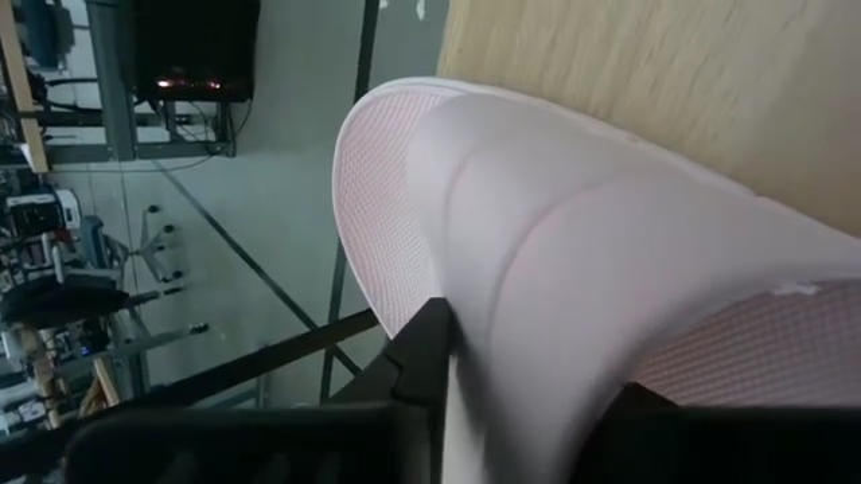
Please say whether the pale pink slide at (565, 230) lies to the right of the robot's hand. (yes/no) Yes.
